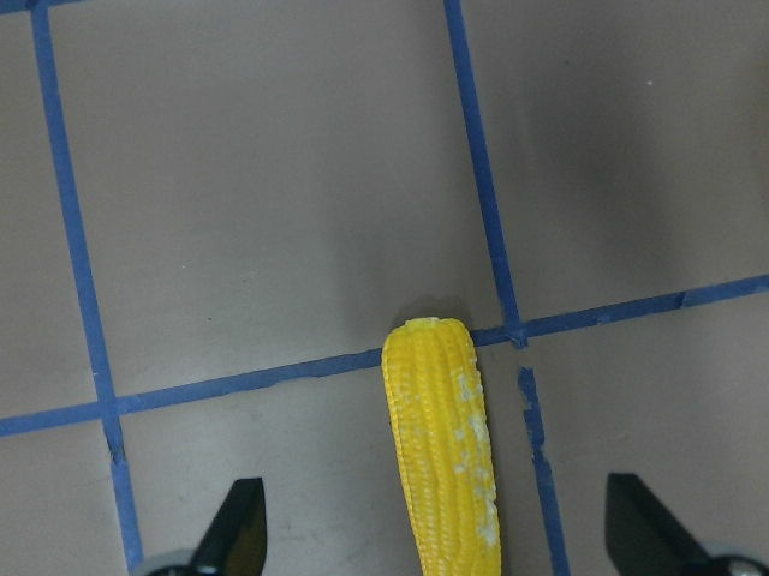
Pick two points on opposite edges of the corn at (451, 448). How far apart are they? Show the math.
True span ≈ 4.9 cm
Opposite edges: (397, 456), (489, 443)
Span in the image = √((489 − 397)² + (456 − 443)²) = 93 px
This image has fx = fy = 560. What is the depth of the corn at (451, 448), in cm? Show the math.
Depth = focal length × true span / span in the image = 560 × 4.9 / 93 = 29.5 cm
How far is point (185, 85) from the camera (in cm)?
32.5
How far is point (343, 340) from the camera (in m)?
0.33
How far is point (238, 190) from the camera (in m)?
0.33
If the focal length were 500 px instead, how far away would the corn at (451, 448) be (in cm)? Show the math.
Depth = focal length × true span / span in the image = 500 × 4.9 / 93 = 26.3 cm
